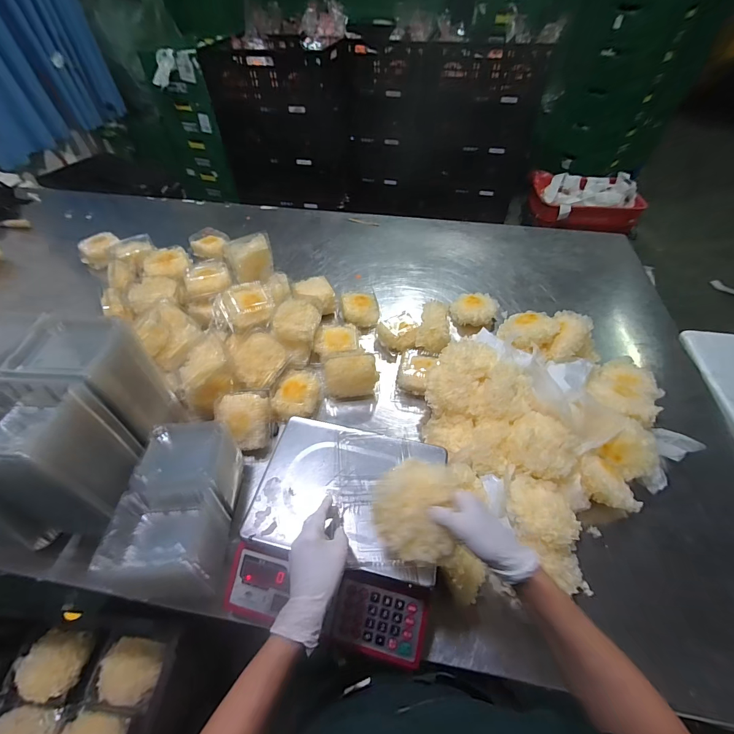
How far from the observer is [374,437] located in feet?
2.068

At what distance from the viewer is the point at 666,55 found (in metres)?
1.881

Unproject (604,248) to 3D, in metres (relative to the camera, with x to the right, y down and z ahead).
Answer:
(0.749, -0.374, 1.104)

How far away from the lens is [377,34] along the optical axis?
75.97 inches

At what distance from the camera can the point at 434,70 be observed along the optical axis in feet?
5.490

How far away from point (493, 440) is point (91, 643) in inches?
35.09

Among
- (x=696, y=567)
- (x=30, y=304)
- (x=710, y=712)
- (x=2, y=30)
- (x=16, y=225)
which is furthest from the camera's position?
(x=2, y=30)

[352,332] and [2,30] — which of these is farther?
[2,30]

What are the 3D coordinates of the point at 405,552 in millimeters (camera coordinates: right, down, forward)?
(46, 219, 414)

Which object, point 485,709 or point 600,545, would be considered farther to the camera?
point 600,545

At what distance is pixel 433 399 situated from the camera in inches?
28.56

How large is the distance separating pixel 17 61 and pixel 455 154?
7.222 ft

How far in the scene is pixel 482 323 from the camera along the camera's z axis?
92.4 cm

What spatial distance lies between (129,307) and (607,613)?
1.179 metres

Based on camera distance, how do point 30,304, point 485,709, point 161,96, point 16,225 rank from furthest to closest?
point 161,96
point 16,225
point 30,304
point 485,709

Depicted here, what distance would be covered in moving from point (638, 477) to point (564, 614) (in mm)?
437

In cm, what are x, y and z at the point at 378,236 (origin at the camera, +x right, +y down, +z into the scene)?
(3.9, -45.3, 121.8)

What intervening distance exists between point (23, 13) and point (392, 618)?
293.1 centimetres

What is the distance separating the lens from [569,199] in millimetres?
1914

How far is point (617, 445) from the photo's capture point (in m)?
0.673

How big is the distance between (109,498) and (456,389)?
615mm

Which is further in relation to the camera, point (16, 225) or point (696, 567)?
point (16, 225)

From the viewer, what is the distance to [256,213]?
1.321 m
